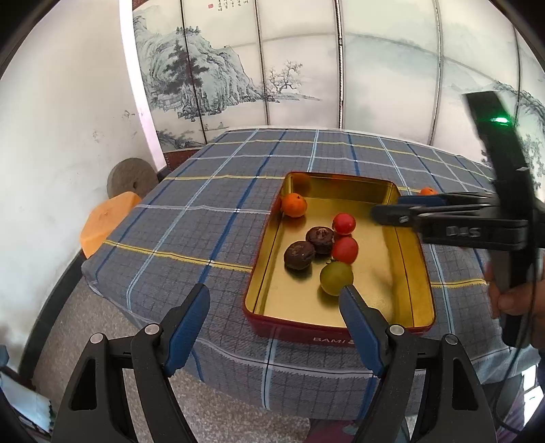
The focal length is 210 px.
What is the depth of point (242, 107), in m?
1.145
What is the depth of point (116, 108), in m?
1.031
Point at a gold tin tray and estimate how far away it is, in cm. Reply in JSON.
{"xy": [390, 274], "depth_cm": 22.3}
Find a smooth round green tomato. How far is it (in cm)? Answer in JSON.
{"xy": [336, 274], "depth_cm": 20.0}
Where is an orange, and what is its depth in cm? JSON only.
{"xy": [294, 205], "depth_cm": 28.8}
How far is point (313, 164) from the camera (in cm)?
43.2
